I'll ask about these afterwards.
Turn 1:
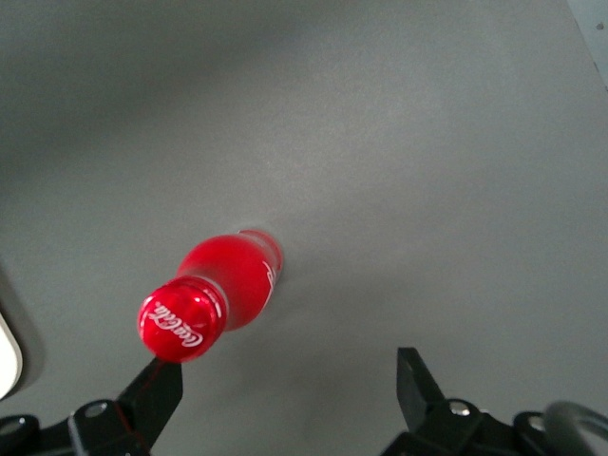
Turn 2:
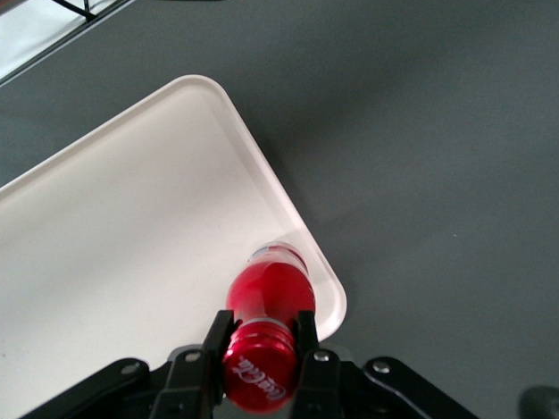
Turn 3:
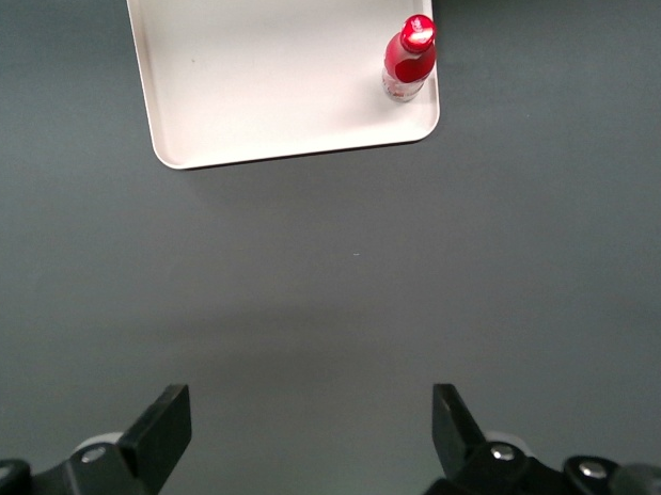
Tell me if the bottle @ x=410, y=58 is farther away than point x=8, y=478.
yes
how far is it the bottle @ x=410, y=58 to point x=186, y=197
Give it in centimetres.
34.5
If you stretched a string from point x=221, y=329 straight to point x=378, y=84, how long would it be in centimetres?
39.6
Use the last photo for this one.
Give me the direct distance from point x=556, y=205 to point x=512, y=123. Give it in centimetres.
12.2
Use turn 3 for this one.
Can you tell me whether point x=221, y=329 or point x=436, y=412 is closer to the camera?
point x=436, y=412
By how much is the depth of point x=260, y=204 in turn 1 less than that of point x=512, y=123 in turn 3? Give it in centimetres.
21.7
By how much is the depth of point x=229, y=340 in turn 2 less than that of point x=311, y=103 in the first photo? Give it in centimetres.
16.5
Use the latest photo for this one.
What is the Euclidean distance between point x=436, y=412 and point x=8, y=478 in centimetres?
11.3
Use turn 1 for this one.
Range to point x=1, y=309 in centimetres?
30.3
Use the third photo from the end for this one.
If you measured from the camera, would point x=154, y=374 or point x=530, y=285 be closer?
point x=154, y=374
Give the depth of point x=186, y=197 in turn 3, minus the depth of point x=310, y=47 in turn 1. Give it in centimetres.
26.6
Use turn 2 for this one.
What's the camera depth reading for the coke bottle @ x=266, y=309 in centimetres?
14.3
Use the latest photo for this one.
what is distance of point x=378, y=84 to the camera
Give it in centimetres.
52.4
